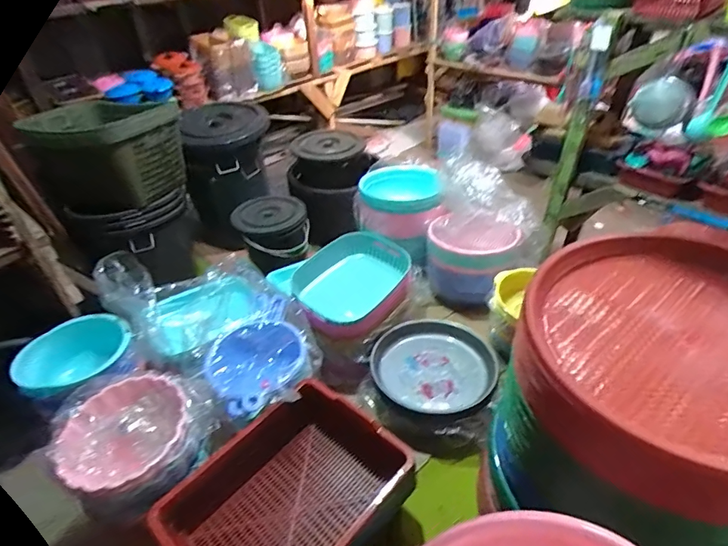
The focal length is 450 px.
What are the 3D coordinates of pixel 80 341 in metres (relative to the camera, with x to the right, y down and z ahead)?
(-0.655, 0.158, 1.035)

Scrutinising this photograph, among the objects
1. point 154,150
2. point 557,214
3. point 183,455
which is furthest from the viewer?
point 557,214

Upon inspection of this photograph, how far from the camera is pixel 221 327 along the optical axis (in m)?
1.05

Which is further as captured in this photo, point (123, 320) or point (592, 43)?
point (592, 43)

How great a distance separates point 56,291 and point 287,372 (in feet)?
3.27

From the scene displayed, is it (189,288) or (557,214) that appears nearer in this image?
(189,288)

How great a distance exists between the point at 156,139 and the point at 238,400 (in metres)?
1.15

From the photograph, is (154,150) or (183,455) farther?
(154,150)

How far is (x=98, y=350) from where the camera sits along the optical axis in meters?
1.05

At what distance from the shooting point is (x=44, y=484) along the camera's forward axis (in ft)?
4.79

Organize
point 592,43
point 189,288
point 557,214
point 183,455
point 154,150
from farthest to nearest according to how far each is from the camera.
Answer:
point 557,214 > point 154,150 > point 592,43 > point 189,288 > point 183,455

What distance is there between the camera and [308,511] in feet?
2.72

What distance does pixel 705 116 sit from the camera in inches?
52.75

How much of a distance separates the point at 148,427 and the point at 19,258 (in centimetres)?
88.0

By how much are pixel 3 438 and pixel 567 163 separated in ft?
7.47

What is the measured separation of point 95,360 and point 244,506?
0.52m

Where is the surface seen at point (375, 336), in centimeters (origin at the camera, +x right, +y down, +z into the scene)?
(2.7, 15.7, 110.7)

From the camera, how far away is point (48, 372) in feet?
3.33

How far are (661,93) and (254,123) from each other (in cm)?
154.9

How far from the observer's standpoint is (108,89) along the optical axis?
2001 mm

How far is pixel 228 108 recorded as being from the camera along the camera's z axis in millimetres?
1930

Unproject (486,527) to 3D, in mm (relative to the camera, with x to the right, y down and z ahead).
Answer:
(103, 215, 378)

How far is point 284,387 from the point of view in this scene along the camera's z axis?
2.977ft
